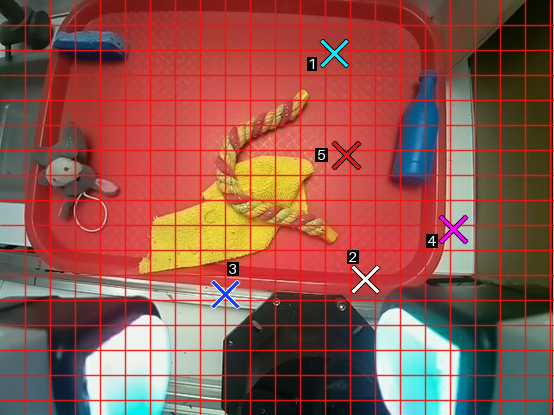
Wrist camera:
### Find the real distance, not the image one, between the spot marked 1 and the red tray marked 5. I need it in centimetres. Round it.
11

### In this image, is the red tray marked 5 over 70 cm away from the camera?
No.

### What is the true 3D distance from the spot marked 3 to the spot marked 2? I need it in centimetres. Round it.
13

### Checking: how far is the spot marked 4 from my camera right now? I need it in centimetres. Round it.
28

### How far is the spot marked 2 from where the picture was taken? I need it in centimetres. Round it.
27

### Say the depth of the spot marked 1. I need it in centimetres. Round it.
29

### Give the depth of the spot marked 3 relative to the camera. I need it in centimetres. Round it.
28

